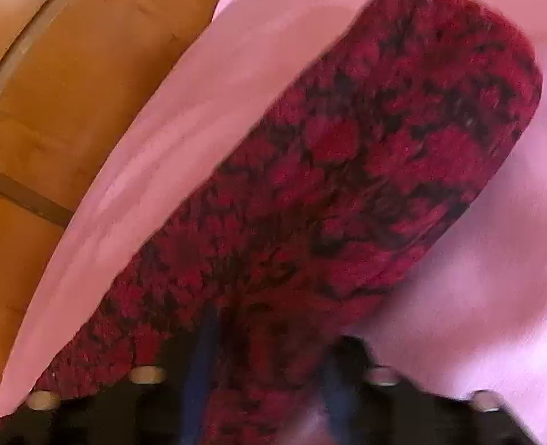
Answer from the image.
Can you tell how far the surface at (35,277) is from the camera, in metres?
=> ~0.411 metres
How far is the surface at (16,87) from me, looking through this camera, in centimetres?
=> ~31.0 centimetres
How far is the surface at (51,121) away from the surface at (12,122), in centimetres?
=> ~5.3 centimetres
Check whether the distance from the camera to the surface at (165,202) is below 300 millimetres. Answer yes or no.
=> Yes
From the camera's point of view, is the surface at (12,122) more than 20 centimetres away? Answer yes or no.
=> Yes
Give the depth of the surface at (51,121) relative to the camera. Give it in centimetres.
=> ~36.0 centimetres
